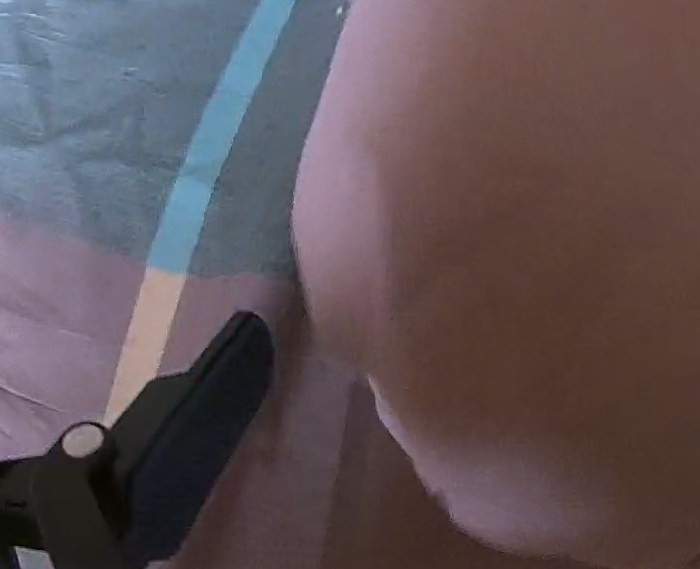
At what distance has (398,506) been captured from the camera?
18.5cm

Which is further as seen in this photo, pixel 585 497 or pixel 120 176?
pixel 120 176

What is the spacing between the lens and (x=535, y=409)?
0.10 meters

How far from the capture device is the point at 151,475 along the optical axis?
0.267ft

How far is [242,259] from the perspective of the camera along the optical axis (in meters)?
0.20

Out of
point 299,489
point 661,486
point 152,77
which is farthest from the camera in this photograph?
point 152,77

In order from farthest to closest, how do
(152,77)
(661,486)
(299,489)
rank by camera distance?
(152,77)
(299,489)
(661,486)

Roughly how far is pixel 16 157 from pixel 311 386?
141 millimetres

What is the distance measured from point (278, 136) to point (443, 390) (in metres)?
0.14

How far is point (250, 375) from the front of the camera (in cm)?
11.7

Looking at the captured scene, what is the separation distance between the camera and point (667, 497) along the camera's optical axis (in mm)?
101

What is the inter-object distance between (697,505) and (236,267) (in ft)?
0.50

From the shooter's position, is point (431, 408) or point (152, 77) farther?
point (152, 77)

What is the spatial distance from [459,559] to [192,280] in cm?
12.4

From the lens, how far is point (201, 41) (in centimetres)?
22.5

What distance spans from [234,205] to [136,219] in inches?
1.46

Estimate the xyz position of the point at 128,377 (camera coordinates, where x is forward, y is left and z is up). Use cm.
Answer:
(19.2, 7.5, -3.3)

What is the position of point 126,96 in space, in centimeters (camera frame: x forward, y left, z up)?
(21.8, 9.0, 6.6)

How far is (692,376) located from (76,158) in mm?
210

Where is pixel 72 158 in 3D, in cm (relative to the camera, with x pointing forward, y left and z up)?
(21.0, 10.8, 4.0)

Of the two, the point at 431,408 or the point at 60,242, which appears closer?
the point at 431,408

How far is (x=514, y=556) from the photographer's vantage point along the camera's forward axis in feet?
0.60

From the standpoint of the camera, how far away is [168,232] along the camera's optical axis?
0.21 m
